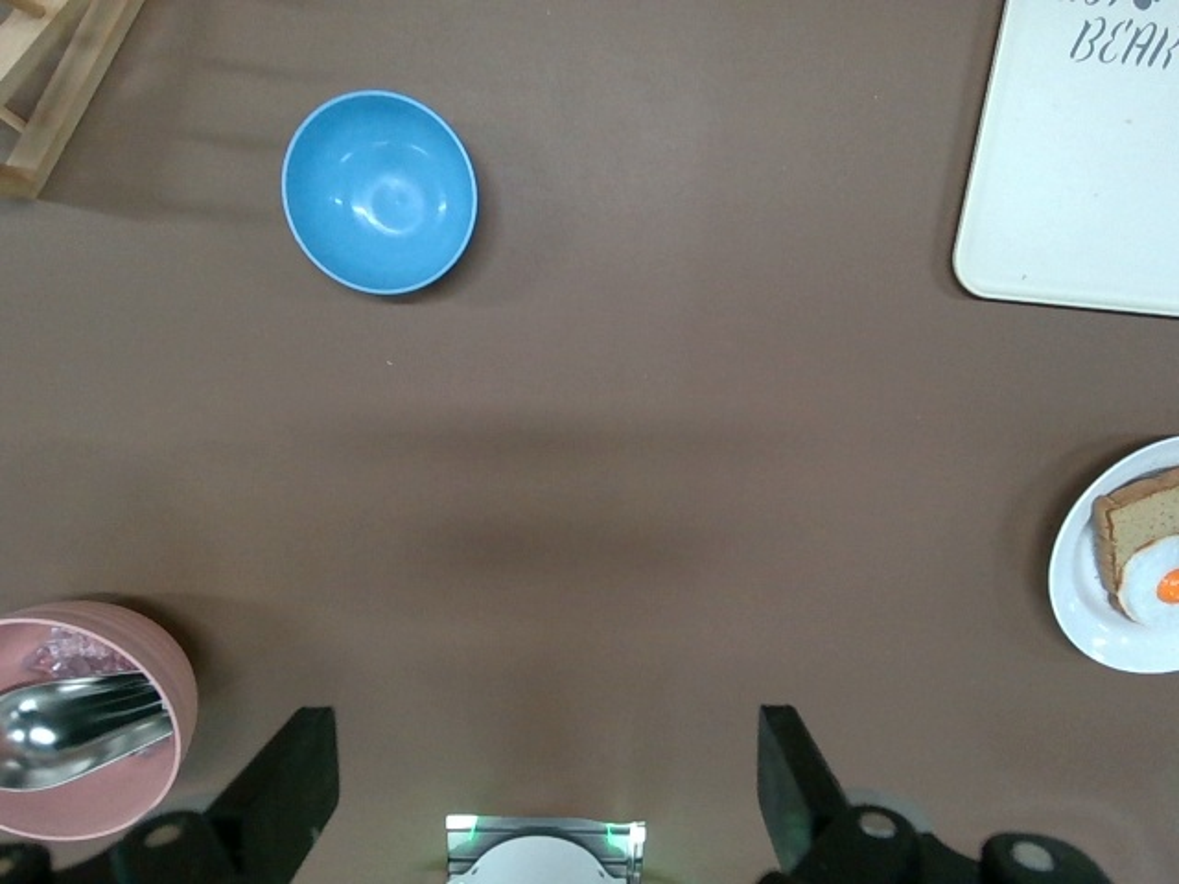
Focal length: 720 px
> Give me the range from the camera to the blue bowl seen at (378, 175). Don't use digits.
fifty-two centimetres
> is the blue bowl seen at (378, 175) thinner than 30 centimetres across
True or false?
true
